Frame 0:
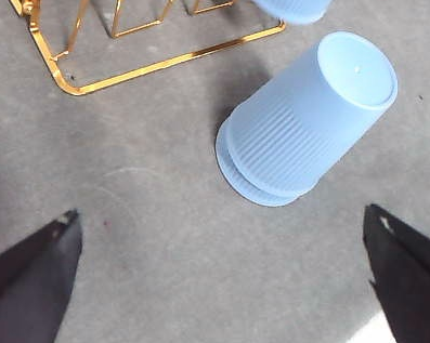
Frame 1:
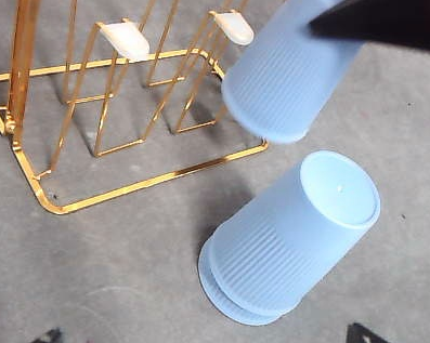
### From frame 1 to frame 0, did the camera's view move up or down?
Down.

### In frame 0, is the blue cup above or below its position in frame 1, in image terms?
Above.

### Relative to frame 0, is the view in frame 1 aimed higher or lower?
Higher.

